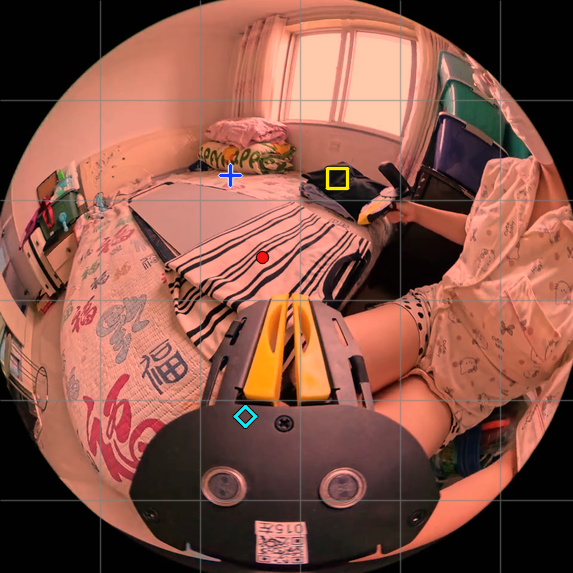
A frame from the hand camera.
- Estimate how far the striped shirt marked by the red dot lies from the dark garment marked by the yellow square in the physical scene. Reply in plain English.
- distance from the dark garment marked by the yellow square to the striped shirt marked by the red dot is roughly 30.0 inches
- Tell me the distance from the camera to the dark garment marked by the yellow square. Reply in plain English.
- The range from the camera to the dark garment marked by the yellow square is 32.3 inches.
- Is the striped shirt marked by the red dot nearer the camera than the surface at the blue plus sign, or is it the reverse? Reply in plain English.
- Of the striped shirt marked by the red dot and the surface at the blue plus sign, the lower depth value goes to the striped shirt marked by the red dot.
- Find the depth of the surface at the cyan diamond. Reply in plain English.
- From the lens, the surface at the cyan diamond is about 1.8 inches away.
